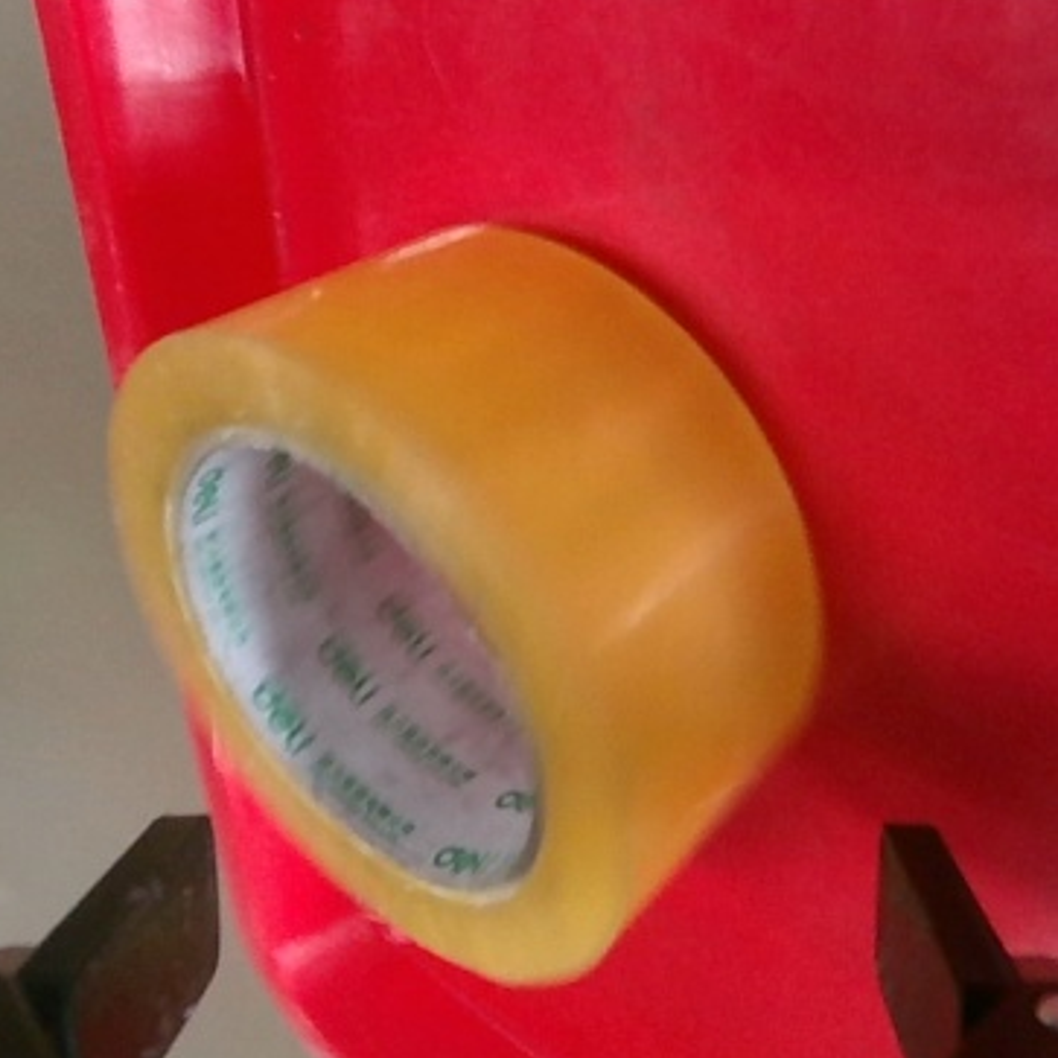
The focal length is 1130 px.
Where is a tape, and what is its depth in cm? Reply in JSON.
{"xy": [467, 543], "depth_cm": 14.1}
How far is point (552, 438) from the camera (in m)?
0.151
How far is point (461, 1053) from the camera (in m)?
0.294
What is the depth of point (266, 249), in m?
0.233
